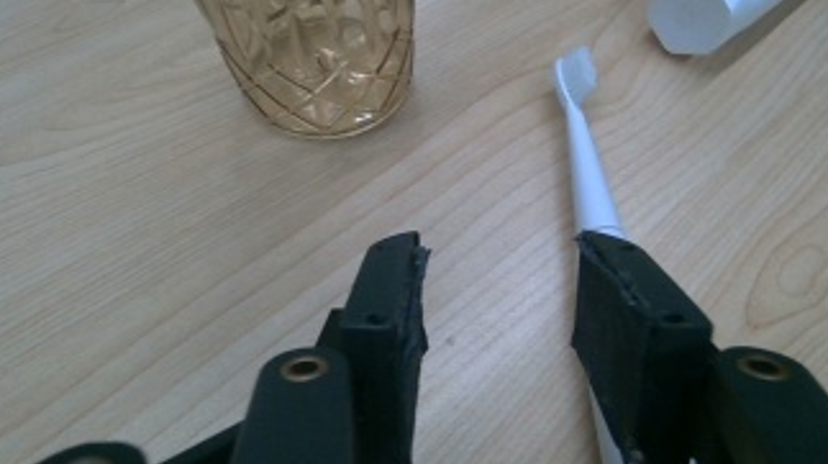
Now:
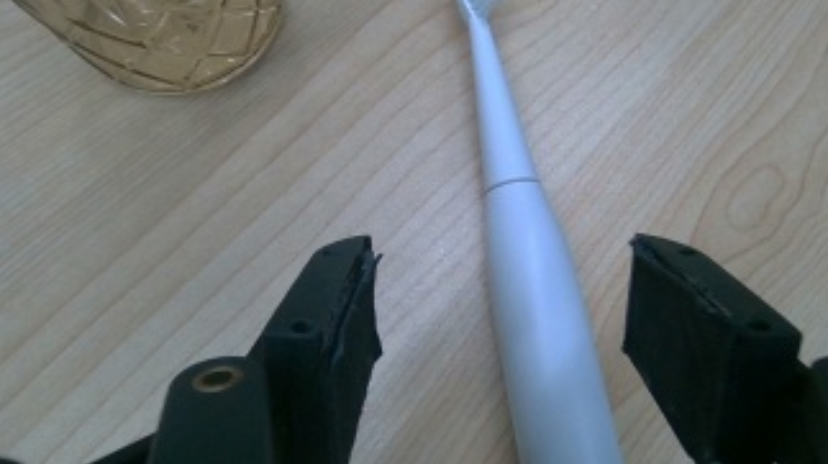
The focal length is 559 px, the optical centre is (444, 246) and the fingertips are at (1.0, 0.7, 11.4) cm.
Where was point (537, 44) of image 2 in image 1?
[616, 132]
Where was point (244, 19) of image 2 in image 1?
[386, 84]
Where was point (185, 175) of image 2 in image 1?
[317, 202]
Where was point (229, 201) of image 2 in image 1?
[352, 226]
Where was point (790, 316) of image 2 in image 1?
out of view
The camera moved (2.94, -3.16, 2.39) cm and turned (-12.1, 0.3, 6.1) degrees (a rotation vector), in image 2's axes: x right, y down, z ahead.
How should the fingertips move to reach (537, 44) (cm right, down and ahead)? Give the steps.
Match in image 1: (616, 132)
Lens distortion: small
Without the rotation = (616, 132) rotated by (12.1, -0.3, -6.1) degrees = (605, -17)
Disparity in x = 605 − 537 = 68 px
Pixels from centre = 605 − 444 = 161 px
Depth = (focal length × move right − pixels from centre × move ahead) / disparity = (559 × 2.94 − 161 × 2.39) / 68 = (1643.46 − 384.79) / 68 = 1258.67 / 68 = 18.5 cm
Right of the camera = (x − centre x) × depth / focal length = (537 − 444) × 18.5 / 559 = 3.1 cm
Down from the camera = (y − centre y) × depth / focal length = (44 − 246) × 18.5 / 559 = -6.7 cm
From the fingertips = (right, down, depth) − fingertips = (3.1, -6.7, 18.5) − (1.0, 0.7, 11.4) = (2.1, -7.4, 7.1) cm
Between the fingers? no
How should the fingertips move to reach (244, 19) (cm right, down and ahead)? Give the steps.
Match in image 1: (386, 84)
Lens distortion: small
Without the rotation = (386, 84) rotated by (12.1, -0.3, -6.1) degrees = (353, -46)
Disparity in x = 353 − 244 = 109 px
Pixels from centre = 353 − 444 = -91 px
Depth = (focal length × move right − pixels from centre × move ahead) / disparity = (559 × 2.94 − (-91) × 2.39) / 109 = (1643.46 − (-217.49)) / 109 = 1860.95 / 109 = 17.1 cm
Right of the camera = (x − centre x) × depth / focal length = (244 − 444) × 17.1 / 559 = -6.1 cm
Down from the camera = (y − centre y) × depth / focal length = (19 − 246) × 17.1 / 559 = -6.9 cm
From the fingertips = (right, down, depth) − fingertips = (-6.1, -6.9, 17.1) − (1.0, 0.7, 11.4) = (-7.1, -7.6, 5.7) cm
Between the fingers? no
